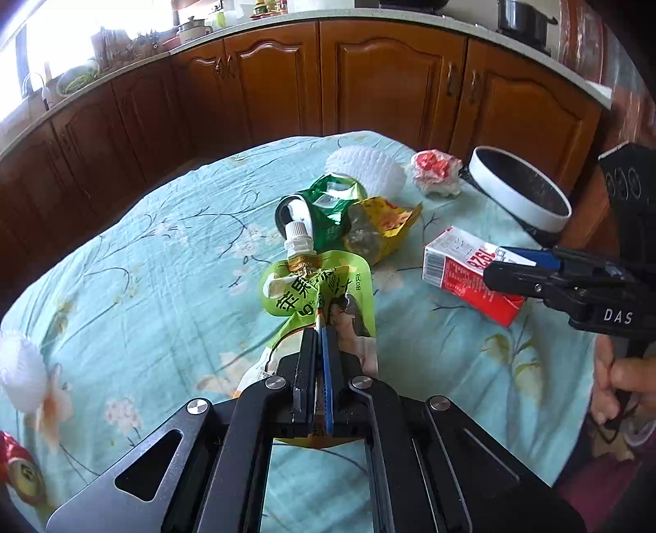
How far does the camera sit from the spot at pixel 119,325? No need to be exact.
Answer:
182 millimeters
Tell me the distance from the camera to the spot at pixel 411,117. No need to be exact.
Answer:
640 millimeters
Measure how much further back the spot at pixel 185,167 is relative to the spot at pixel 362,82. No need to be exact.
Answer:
659 millimeters
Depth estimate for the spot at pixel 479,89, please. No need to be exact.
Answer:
452 millimeters
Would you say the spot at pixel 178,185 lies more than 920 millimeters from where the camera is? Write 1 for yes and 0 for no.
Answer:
0
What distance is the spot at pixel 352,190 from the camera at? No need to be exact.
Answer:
228 millimeters
